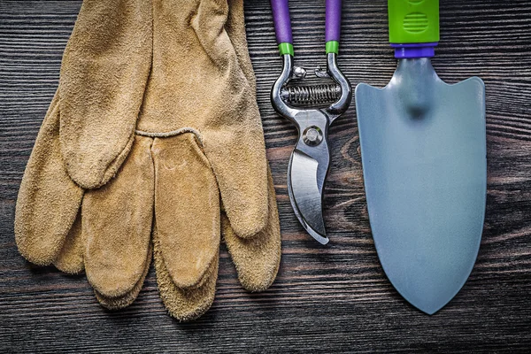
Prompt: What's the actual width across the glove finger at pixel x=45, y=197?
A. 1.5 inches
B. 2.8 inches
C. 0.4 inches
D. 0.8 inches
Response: A

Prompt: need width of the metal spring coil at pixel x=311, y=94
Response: 0.4 inches

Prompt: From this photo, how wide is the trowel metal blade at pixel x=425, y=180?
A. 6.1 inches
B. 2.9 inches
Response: B

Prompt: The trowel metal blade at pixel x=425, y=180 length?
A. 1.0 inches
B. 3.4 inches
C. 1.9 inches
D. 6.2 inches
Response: D

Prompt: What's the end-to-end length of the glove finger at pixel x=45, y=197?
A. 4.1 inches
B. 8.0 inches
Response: A

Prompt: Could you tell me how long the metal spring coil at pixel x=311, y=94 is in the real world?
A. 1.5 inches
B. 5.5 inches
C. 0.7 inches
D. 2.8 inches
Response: A

